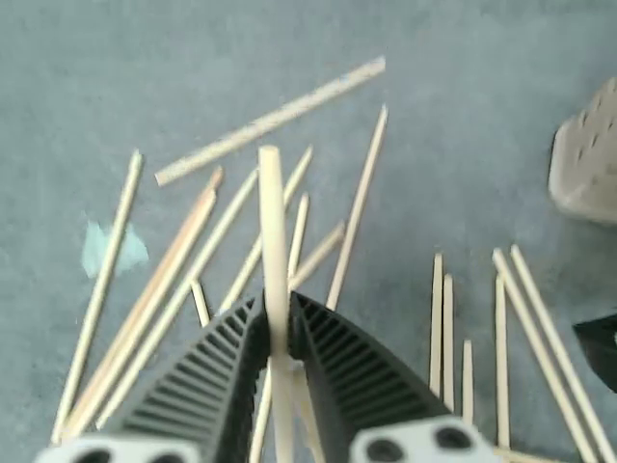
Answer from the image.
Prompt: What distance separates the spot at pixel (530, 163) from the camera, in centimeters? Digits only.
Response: 30.5

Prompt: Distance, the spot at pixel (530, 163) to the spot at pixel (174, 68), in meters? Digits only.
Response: 0.275

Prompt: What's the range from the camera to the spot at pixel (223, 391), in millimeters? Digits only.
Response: 88

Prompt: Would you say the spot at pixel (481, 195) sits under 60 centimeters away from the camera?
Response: yes

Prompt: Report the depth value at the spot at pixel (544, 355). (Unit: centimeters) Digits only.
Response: 26.4

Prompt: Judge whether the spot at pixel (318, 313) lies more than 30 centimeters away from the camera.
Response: no

